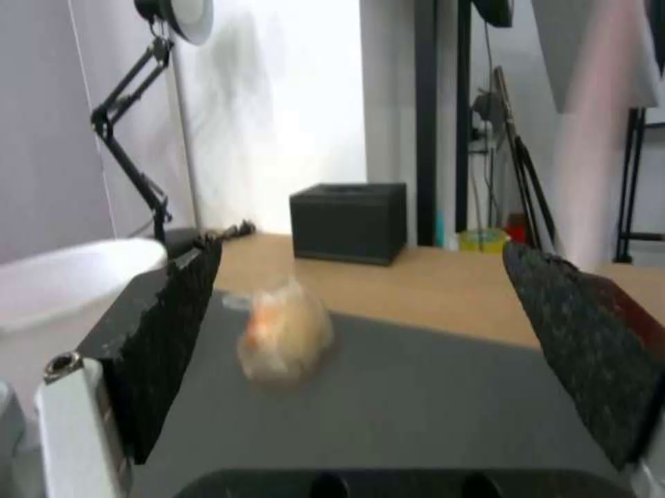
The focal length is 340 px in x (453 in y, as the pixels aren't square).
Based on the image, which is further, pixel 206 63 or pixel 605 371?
pixel 206 63

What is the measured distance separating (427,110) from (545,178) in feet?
7.194

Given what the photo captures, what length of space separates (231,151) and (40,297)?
0.512 meters

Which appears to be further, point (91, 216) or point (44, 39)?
point (91, 216)

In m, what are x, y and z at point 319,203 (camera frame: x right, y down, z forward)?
(-0.027, -0.061, 0.620)

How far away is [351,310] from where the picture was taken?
0.473 meters

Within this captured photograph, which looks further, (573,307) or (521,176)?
(521,176)

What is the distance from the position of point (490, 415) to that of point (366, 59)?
0.546 m

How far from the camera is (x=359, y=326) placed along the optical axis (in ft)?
1.417

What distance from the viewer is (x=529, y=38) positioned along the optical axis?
90.53 inches

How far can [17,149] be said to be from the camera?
35.36 inches

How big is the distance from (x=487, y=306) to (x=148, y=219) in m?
1.008

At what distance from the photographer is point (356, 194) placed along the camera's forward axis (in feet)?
1.960

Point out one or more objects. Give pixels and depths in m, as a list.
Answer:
- white bowl (66, 272): 0.452 m

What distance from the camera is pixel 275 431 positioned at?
0.301 metres

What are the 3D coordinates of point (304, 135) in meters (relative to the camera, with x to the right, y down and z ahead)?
(-0.067, -0.189, 0.754)

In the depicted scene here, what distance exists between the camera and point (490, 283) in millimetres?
496

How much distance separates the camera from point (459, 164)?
3.921ft
